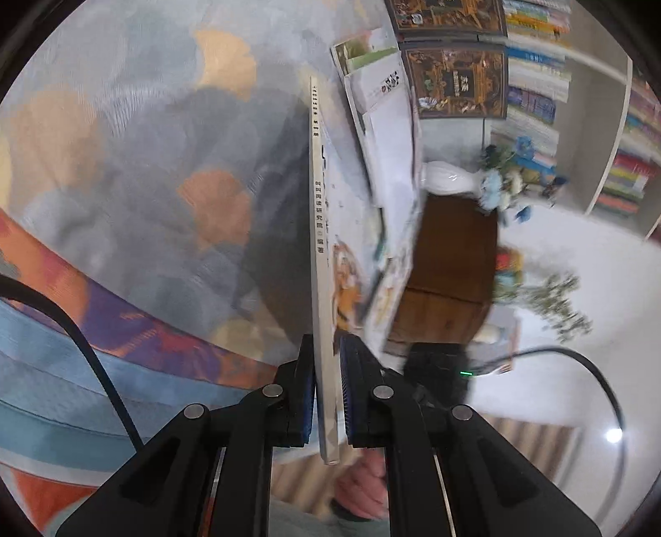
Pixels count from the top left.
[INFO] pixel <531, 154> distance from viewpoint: 45.8 centimeters
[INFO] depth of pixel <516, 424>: 113.7 centimeters
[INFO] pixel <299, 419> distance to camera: 6.9 centimeters
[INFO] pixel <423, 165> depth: 60.7 centimeters
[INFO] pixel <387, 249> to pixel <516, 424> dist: 175.6 centimeters
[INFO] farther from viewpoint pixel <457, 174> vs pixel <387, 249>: pixel <457, 174>
